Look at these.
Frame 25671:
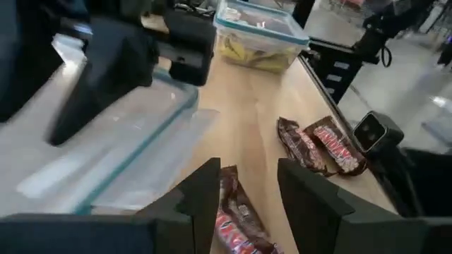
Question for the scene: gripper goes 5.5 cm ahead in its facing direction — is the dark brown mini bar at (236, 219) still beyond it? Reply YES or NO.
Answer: NO
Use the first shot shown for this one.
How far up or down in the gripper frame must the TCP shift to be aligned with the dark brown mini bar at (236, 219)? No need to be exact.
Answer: The dark brown mini bar at (236, 219) is 7 cm down.
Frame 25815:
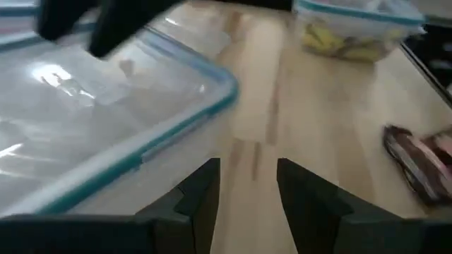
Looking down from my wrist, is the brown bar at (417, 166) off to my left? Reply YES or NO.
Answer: NO
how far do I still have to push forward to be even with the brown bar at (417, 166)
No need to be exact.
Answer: About 8 cm along the axis.
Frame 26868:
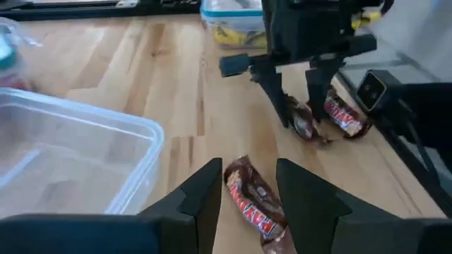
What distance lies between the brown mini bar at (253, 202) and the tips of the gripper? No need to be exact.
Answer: About 11 cm straight-line.
